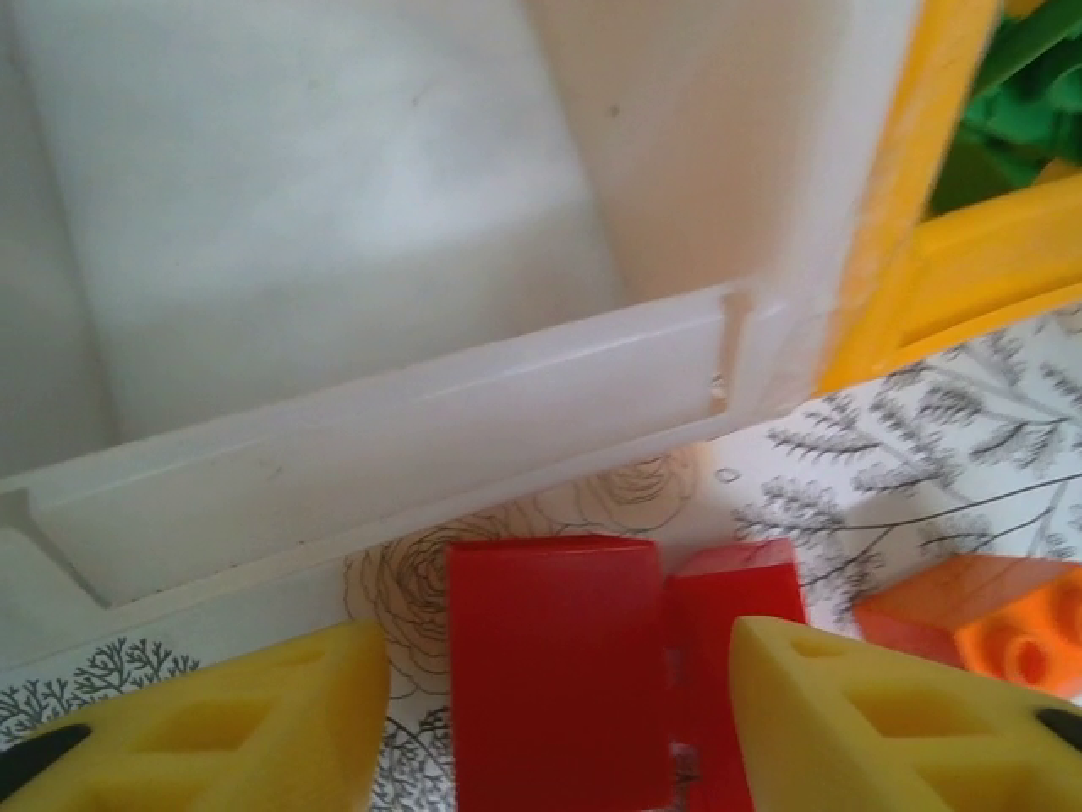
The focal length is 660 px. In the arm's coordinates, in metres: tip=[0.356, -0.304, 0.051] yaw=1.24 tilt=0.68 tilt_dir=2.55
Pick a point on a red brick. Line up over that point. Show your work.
Red brick: pixel (541, 643)
Spot straight below the gripper: (558, 647)
Gap right in the picture ≈ -0.003 m
Gap up in the picture ≈ 0.001 m
Picture right, in the arm's axes = (cos(yaw), sin(yaw)) = (cos(1.24), sin(1.24)) = (0.325, 0.946)
Picture up, in the arm's axes = (-sin(yaw), cos(yaw)) = (-0.946, 0.325)
Move = gap right · picture right + gap up · picture up = -0.003 · (0.325, 0.946) + 0.001 · (-0.946, 0.325) = (-0.002, -0.003) m
Goal = tip + move = (0.356, -0.304) + (-0.002, -0.003) = (0.354, -0.307) m
Distance to move = √((-0.002)² + (-0.003)²) = 0.004 m
Lined up already (within 0.02 m)? 0.004 < 0.02, so yes
